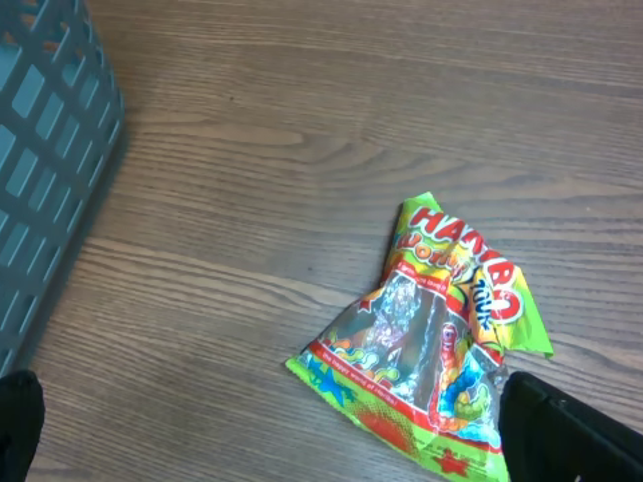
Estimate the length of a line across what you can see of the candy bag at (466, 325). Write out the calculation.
Real size ≈ 13.5 cm
Edge pixels: (383, 440), (512, 264)
Apparent size = √((512 − 383)² + (440 − 264)²) = 218 px
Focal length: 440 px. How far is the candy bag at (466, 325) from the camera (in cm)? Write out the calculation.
Distance = focal length × real size ÷ apparent size = 440 × 13.5 ÷ 218 = 27.2 cm
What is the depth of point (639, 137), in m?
0.334
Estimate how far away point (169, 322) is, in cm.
32.5
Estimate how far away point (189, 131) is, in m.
0.374
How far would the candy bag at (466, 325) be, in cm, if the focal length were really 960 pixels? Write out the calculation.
Distance = focal length × real size ÷ apparent size = 960 × 13.5 ÷ 218 = 59.4 cm
